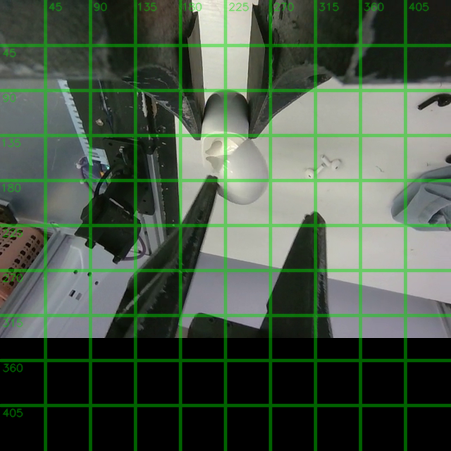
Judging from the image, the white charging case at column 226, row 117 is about 2.0 inches long.
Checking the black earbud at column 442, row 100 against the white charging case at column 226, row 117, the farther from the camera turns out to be the black earbud.
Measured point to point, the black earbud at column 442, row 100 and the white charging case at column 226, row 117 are 12.3 inches apart.
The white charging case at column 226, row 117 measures 0.9 inches across.
